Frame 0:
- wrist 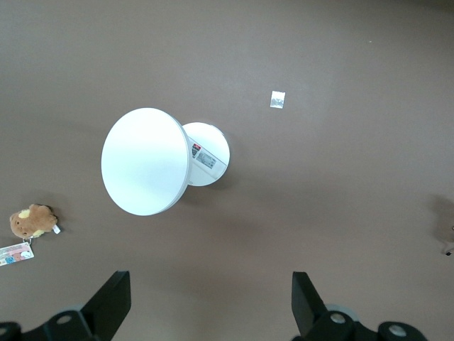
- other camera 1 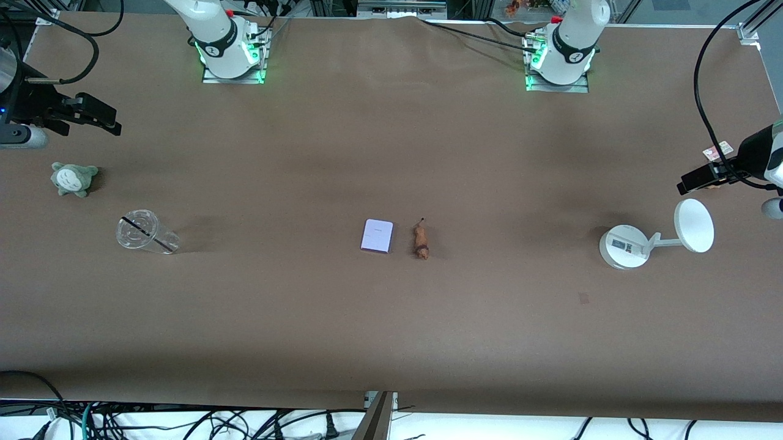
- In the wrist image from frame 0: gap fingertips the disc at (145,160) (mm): 166
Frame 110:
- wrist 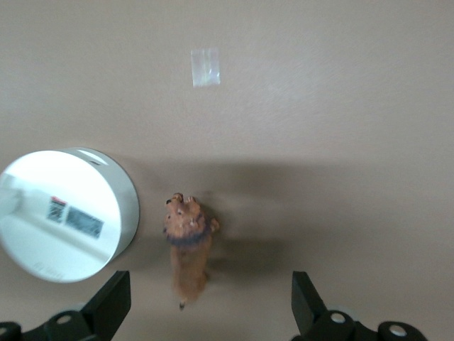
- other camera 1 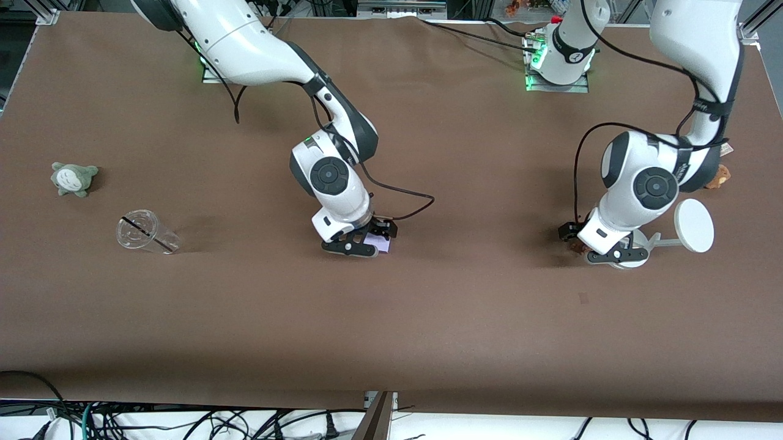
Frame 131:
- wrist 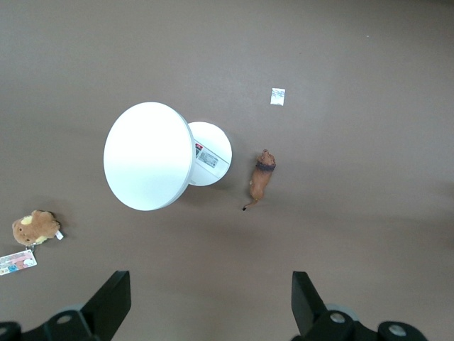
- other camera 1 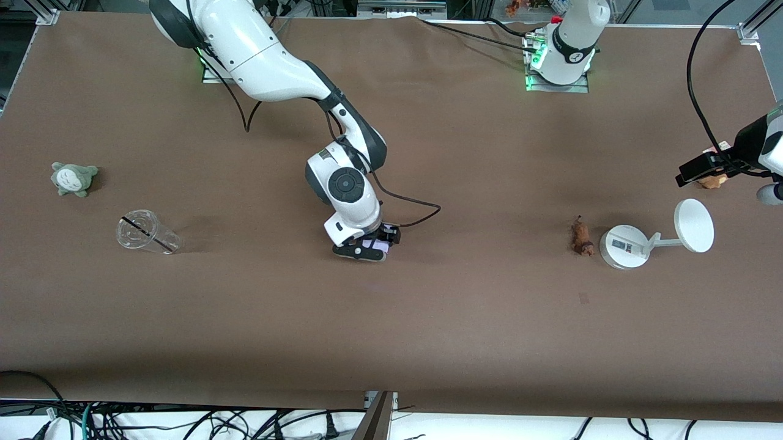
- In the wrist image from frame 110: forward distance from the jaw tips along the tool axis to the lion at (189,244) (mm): 30
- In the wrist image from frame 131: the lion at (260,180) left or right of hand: right
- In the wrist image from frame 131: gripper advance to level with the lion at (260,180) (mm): 327
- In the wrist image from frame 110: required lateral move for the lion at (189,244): left
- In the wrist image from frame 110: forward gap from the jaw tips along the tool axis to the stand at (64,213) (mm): 83
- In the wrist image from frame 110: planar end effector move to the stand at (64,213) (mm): left 137, then up 19
